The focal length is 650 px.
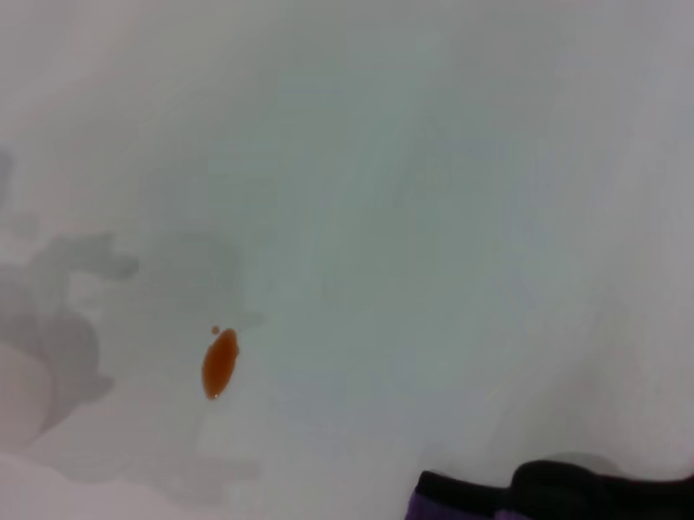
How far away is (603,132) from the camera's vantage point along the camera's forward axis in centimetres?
31.5

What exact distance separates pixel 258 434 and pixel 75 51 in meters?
0.334

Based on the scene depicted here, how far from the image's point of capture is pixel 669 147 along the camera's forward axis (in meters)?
0.302

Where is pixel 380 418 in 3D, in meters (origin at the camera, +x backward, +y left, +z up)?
(-0.298, -0.012, -0.071)

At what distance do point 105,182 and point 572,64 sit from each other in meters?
0.286

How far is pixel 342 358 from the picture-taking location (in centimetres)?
31.5

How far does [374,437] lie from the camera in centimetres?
29.6

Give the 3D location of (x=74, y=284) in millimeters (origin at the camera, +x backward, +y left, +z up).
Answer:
(-394, 166, -13)

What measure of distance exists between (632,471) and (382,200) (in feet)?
0.555

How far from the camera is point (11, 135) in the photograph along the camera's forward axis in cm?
47.4

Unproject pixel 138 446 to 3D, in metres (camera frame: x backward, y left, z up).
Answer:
(-0.334, 0.109, -0.093)

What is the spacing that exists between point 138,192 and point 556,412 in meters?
0.275

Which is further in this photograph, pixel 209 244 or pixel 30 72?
pixel 30 72

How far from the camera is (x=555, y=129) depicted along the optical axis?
1.062ft

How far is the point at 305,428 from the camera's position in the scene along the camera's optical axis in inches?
12.15

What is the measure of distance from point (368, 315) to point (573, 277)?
9.6 centimetres

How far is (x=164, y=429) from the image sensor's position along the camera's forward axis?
1.089 feet

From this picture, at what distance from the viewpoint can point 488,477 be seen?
27.5cm

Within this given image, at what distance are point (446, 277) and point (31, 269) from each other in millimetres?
263

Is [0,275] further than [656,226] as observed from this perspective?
Yes
